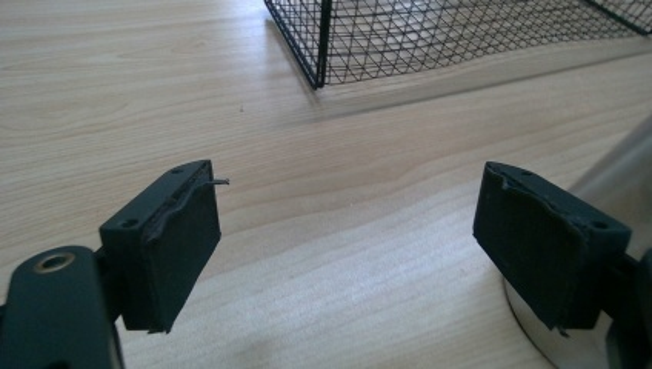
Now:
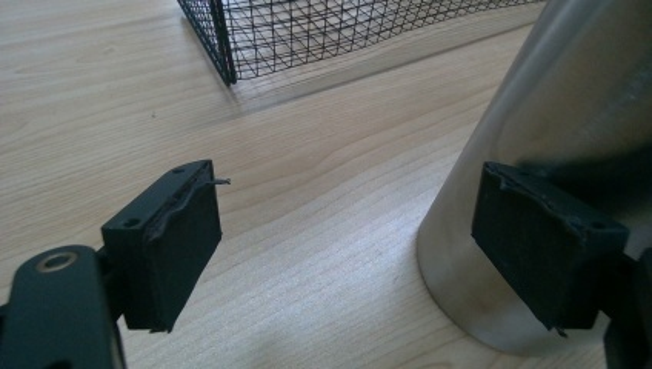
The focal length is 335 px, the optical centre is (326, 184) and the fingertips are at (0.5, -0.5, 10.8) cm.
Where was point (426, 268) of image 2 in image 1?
[511, 294]
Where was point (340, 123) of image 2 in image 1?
[422, 139]
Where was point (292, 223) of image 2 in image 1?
[377, 231]
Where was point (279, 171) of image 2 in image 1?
[362, 178]
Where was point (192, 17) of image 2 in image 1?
[280, 21]
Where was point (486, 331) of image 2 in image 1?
[571, 364]
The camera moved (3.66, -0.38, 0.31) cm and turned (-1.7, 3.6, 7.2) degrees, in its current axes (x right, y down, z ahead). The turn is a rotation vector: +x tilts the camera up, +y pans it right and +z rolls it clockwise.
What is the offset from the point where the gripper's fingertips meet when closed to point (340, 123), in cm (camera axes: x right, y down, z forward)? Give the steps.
Match in image 1: (422, 139)
Lens distortion: small
Corrected for the turn = (422, 139) rotated by (1.7, -3.6, -7.2) degrees = (393, 119)
Shift in x = 393 - 340 = 53 px
Pixels from centre = 393 - 326 = 67 px
Depth = (focal length × move right - pixels from centre × move ahead) / shift = (335 × 3.66 - 67 × 0.31) / 53 = (1226.1 - 20.77) / 53 = 1205.33 / 53 = 22.7 cm
Right of the camera = (x - centre x) × depth / focal length = (340 - 326) × 22.7 / 335 = 0.9 cm
Down from the camera = (y - centre y) × depth / focal length = (123 - 184) × 22.7 / 335 = -4.1 cm
From the fingertips = (right, down, depth) - fingertips = (0.9, -4.1, 22.7) - (0.5, -0.5, 10.8) = (0.4, -3.6, 11.9) cm
Between the fingers? no
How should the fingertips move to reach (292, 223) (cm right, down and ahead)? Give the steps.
Match in image 1: (377, 231)
Lens distortion: small
Corrected for the turn = (377, 231) rotated by (1.7, -3.6, -7.2) degrees = (360, 215)
Shift in x = 360 - 292 = 68 px
Pixels from centre = 360 - 326 = 34 px
Depth = (focal length × move right - pixels from centre × move ahead) / shift = (335 × 3.66 - 34 × 0.31) / 68 = (1226.1 - 10.54) / 68 = 1215.56 / 68 = 17.9 cm
Right of the camera = (x - centre x) × depth / focal length = (292 - 326) × 17.9 / 335 = -1.8 cm
Down from the camera = (y - centre y) × depth / focal length = (223 - 184) × 17.9 / 335 = 2.1 cm
From the fingertips = (right, down, depth) - fingertips = (-1.8, 2.1, 17.9) - (0.5, -0.5, 10.8) = (-2.3, 2.6, 7.1) cm
Between the fingers? no
